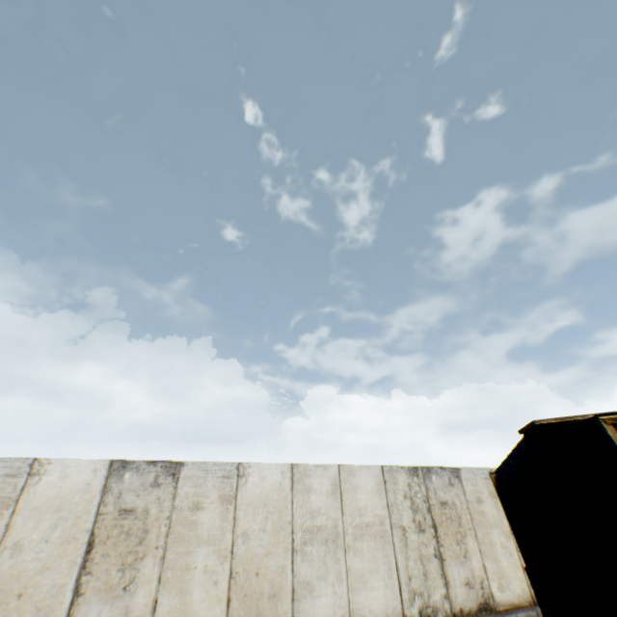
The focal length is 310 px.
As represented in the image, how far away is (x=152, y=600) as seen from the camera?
5.21 m

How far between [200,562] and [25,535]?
9.48ft

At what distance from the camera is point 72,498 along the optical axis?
18.1ft

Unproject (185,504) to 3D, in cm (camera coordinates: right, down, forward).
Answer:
(-241, 385, 605)

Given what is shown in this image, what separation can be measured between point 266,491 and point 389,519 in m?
3.07

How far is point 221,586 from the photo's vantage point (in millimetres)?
5609

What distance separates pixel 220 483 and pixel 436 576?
533cm

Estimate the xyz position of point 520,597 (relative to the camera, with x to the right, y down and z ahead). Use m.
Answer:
(5.07, 6.91, 7.39)

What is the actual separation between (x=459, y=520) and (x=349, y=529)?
10.3 feet

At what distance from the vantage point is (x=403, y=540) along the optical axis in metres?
7.14

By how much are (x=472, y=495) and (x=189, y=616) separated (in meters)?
7.20

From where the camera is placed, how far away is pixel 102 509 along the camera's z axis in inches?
220

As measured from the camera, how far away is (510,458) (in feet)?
17.5

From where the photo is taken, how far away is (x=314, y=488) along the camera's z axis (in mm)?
7051

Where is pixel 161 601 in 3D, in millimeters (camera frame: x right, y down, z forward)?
(-2500, 4976, 5246)

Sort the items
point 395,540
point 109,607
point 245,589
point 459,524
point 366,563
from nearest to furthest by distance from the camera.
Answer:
1. point 109,607
2. point 245,589
3. point 366,563
4. point 395,540
5. point 459,524

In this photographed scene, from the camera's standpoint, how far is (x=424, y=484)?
317 inches

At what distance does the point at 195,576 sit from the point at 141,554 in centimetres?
104

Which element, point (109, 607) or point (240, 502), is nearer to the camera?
point (109, 607)

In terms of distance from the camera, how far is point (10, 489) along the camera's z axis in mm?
5312

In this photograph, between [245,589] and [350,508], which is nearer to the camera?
[245,589]

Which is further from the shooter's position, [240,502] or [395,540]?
[395,540]

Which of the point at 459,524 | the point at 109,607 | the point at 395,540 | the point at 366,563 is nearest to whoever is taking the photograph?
the point at 109,607
